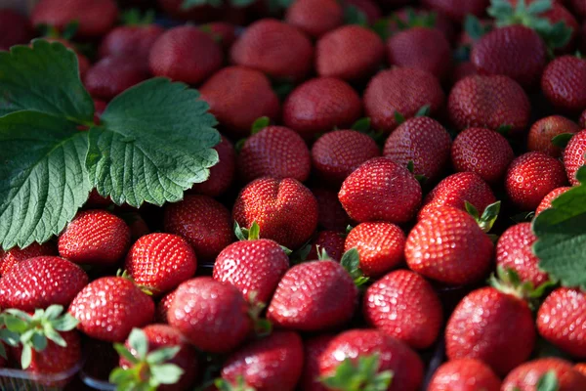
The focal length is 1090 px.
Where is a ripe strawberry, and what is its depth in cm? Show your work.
Position in the image: (313, 297)
Opposite edges: (267, 312), (355, 285)
Apparent span = sqrt((355 - 267)**2 + (312 - 285)**2) = 92 px
True span ~ 3.6 cm
Depth = focal length * true span / apparent span = 1090 * 3.6 / 92 = 42.7 cm
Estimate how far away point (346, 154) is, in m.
0.53
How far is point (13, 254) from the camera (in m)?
0.50
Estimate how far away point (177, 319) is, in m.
0.42
